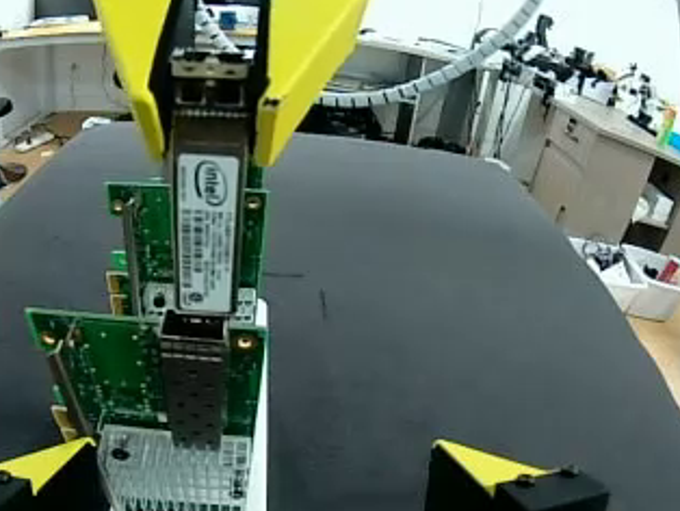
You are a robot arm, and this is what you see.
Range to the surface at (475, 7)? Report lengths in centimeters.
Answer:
260.1 cm
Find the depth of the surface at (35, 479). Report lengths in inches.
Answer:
2.7 in
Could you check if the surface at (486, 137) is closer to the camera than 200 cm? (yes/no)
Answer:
No
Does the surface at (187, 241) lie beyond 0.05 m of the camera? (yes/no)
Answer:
Yes
